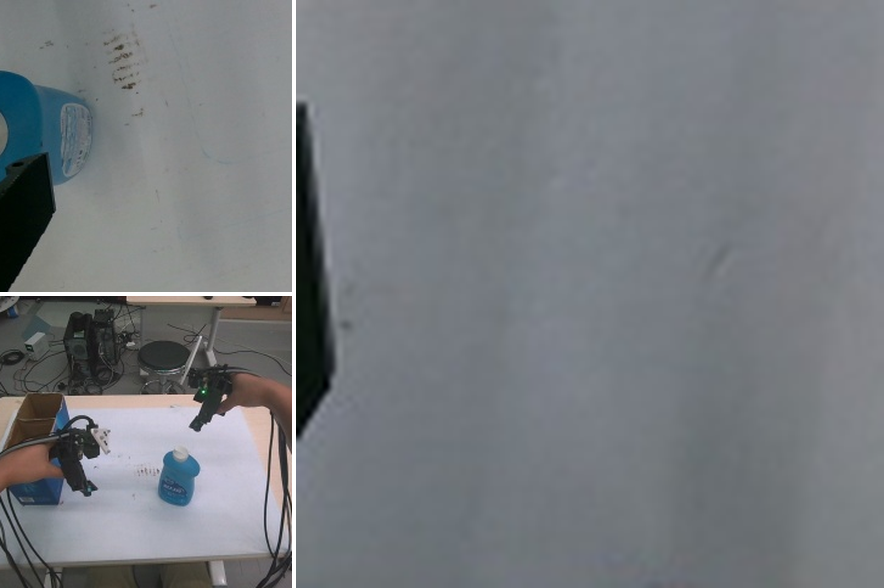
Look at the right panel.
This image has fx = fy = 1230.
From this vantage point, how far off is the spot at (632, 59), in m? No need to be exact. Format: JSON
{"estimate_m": 0.25}

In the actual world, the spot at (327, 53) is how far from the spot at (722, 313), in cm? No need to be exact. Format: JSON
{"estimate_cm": 10}

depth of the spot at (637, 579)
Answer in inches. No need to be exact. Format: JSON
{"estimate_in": 11}

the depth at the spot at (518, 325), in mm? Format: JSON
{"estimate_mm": 269}

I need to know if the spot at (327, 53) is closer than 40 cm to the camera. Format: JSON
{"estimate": true}

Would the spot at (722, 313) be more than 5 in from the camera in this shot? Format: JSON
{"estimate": true}

